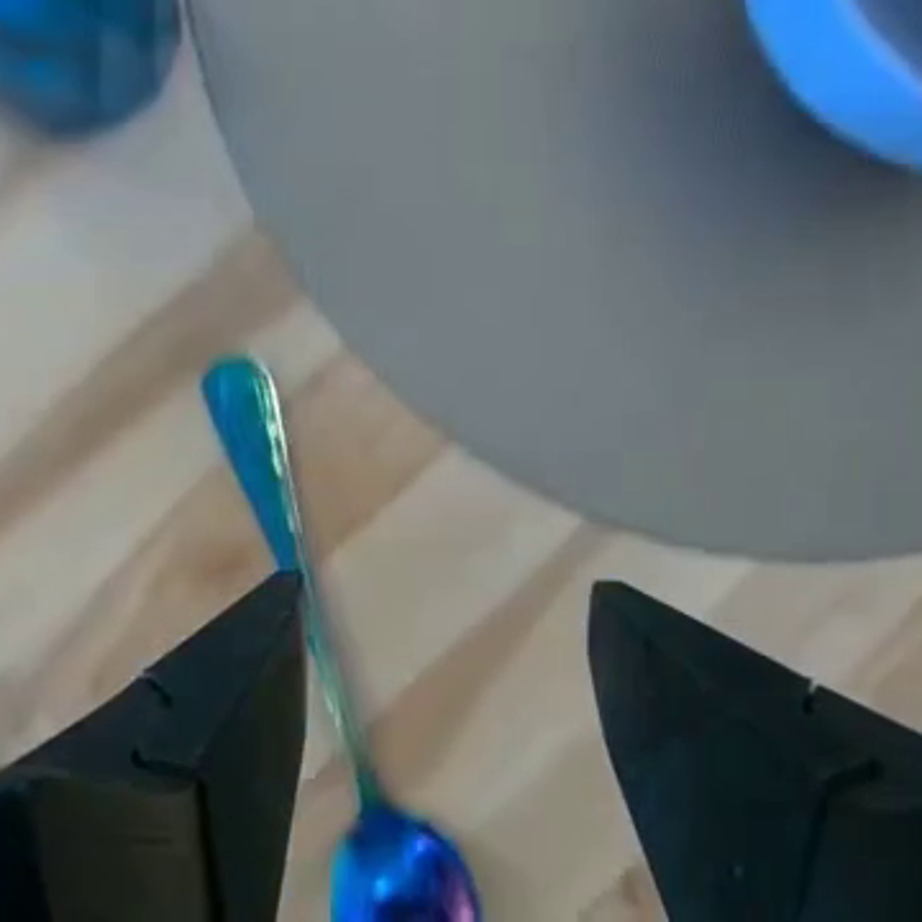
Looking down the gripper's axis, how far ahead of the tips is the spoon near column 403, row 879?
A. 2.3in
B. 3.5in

B. 3.5in

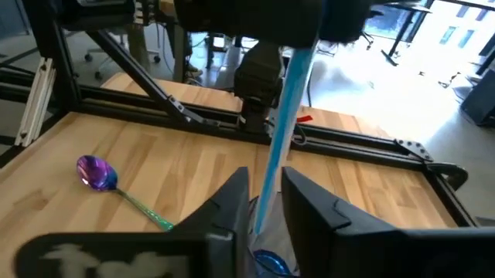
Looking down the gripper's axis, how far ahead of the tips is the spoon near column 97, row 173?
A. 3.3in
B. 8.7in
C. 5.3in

B. 8.7in

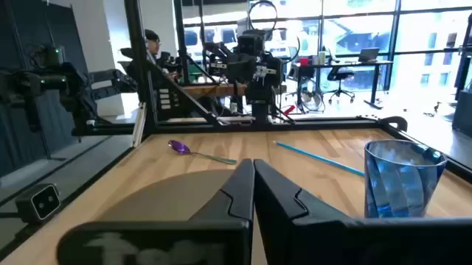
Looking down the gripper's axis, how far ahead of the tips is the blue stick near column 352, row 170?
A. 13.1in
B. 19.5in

A. 13.1in

